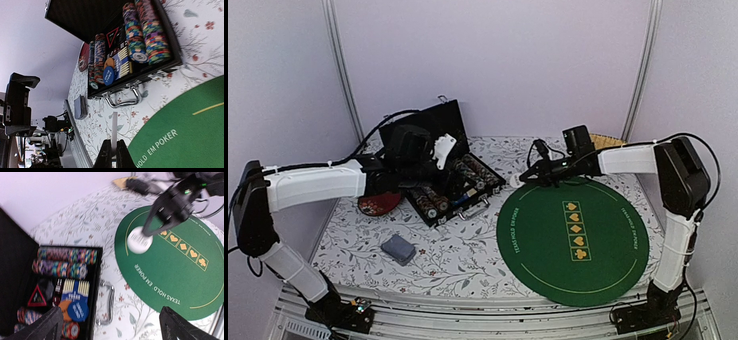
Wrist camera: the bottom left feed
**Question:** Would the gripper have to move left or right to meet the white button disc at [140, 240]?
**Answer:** right

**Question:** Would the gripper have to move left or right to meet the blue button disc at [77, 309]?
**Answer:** left

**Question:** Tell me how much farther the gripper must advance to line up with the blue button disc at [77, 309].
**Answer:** The blue button disc at [77, 309] is 0.097 meters ahead.

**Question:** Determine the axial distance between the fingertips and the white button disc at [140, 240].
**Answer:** 0.150 meters from the fingertips.

